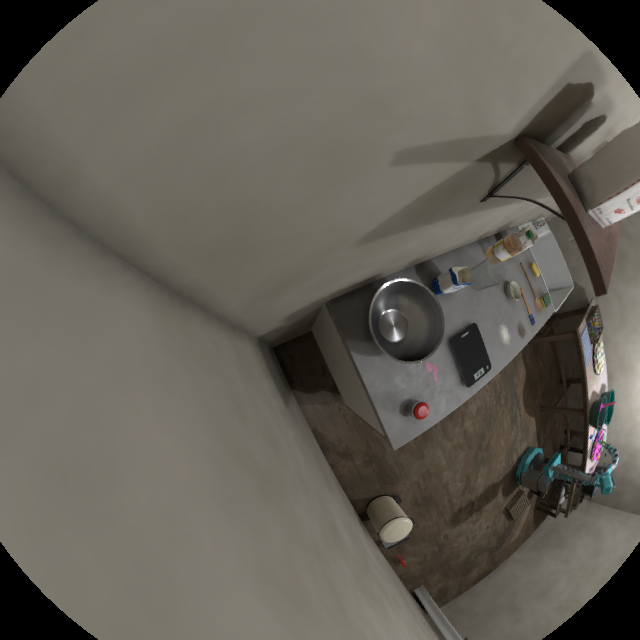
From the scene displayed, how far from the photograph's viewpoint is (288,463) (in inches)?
17.00

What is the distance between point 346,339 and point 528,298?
1053 mm

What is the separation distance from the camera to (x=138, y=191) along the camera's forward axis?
0.10 m

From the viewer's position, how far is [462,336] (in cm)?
79.0

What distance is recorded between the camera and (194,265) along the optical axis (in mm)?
223

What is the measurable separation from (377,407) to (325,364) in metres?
0.88

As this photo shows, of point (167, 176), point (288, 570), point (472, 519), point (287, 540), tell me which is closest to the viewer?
point (167, 176)

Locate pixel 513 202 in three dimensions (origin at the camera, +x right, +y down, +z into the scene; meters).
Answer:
(0.595, -0.361, 0.482)

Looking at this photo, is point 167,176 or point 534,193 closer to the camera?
point 167,176

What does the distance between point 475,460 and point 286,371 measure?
1.95 m

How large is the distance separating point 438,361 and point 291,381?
1.03 meters

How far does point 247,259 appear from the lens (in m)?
0.27

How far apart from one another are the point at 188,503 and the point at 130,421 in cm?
6.6

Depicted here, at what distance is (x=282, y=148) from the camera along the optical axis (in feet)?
0.43

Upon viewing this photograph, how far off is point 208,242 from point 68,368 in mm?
167

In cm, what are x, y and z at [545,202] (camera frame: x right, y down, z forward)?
(108.6, -56.6, 64.8)

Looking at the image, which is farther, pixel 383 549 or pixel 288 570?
pixel 383 549

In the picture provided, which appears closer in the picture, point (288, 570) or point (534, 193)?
point (288, 570)

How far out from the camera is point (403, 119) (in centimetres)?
13.2

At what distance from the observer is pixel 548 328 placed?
1683 mm

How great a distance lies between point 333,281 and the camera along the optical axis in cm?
56.9

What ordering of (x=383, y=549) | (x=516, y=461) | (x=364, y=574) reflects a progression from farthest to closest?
(x=516, y=461) > (x=383, y=549) > (x=364, y=574)

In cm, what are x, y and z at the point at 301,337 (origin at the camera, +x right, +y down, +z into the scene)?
(-12.8, 12.1, 161.1)
